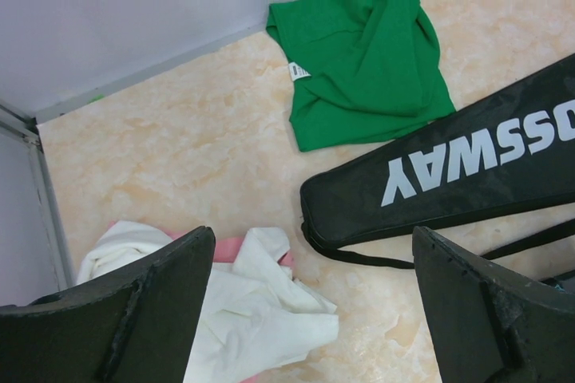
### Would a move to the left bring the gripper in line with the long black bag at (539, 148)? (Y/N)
N

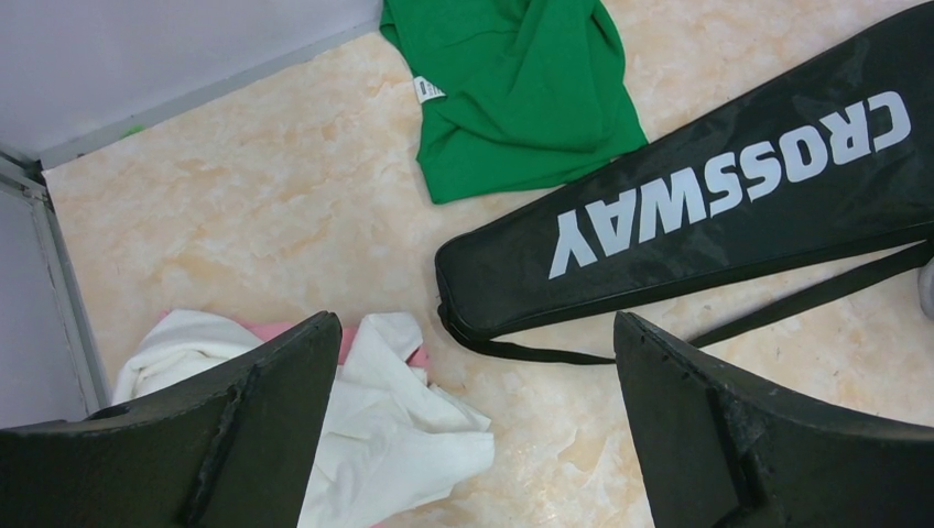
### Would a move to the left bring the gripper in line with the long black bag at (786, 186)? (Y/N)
N

